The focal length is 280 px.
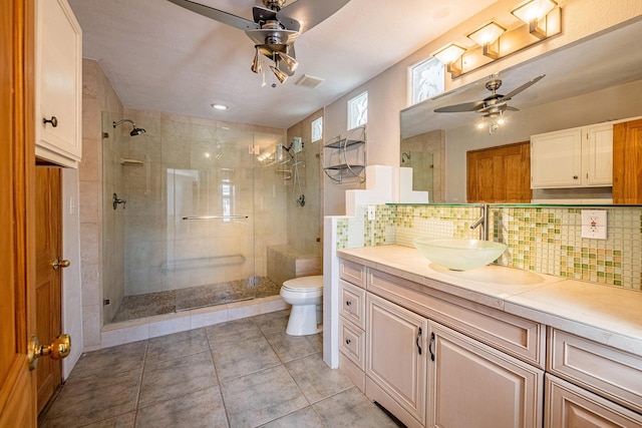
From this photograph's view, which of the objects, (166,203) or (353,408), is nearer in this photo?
(353,408)

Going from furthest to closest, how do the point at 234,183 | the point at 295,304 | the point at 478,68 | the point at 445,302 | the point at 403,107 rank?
the point at 234,183, the point at 295,304, the point at 403,107, the point at 478,68, the point at 445,302

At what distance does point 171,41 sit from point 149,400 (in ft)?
7.95

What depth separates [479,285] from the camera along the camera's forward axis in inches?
47.0

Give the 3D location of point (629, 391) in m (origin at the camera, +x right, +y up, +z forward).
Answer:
(0.86, -0.50, 0.77)

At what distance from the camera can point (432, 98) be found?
6.39ft

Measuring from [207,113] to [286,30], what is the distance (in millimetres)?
2521

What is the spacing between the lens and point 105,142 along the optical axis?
256 cm

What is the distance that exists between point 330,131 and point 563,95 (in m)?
2.16

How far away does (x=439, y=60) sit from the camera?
1854mm

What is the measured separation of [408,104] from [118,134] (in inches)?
119

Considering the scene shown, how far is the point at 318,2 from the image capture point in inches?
50.9

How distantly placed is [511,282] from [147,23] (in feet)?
8.34

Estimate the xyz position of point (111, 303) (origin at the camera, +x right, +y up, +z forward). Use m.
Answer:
(-2.05, -0.87, 2.70)

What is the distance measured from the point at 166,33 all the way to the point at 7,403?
7.03ft

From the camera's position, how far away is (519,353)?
3.30 ft

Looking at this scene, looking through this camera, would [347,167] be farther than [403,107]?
Yes

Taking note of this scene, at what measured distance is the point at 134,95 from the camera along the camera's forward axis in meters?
2.95

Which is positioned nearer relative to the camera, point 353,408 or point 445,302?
point 445,302

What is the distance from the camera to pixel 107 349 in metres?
2.35

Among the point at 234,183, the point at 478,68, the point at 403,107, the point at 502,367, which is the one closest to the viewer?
the point at 502,367

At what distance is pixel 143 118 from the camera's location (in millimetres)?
3373

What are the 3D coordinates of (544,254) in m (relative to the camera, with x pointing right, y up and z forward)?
(1.13, -0.20, 1.40)
